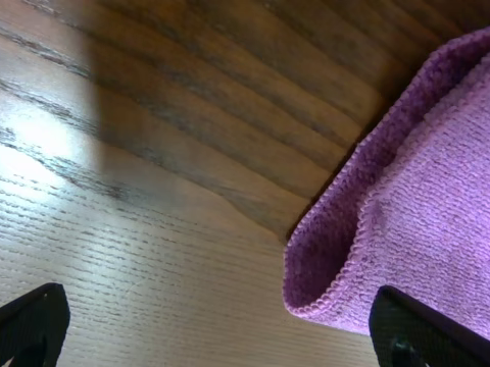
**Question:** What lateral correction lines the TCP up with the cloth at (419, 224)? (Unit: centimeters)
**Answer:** 7.8 right

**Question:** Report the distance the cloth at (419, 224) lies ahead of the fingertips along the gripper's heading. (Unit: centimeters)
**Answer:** 3.4

